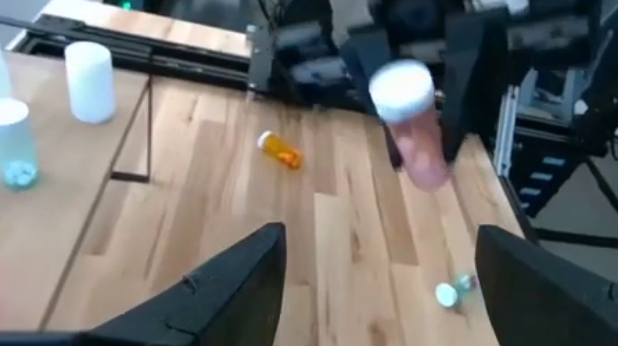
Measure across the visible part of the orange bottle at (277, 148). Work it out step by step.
Physical size ≈ 6.6 cm
Edges: (261, 137), (299, 164)
Apparent size = √((299 - 261)² + (164 - 137)²) = 47 px
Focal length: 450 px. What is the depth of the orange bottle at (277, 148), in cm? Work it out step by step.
Distance from the camera = focal length × physical size / apparent size = 450 × 6.6 / 47 = 63.2 cm
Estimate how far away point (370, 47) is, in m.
0.277
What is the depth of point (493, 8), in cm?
25.8
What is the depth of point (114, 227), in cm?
48.3
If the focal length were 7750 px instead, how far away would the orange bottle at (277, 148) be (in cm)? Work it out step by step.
Distance from the camera = focal length × physical size / apparent size = 7750 × 6.6 / 47 = 1088.3 cm
